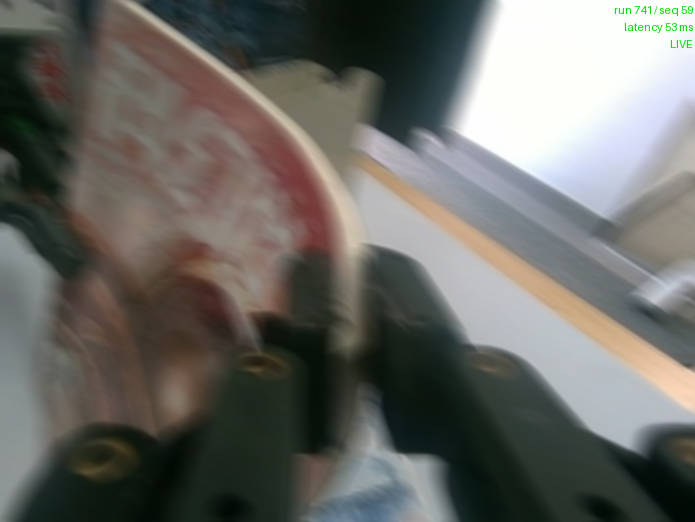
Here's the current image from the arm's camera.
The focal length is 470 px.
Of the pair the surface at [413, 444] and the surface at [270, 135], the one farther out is the surface at [270, 135].
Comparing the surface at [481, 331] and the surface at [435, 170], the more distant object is the surface at [435, 170].
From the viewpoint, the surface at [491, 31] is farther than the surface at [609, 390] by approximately 137.2 cm.
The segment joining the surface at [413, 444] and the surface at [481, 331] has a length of 35.5 cm.
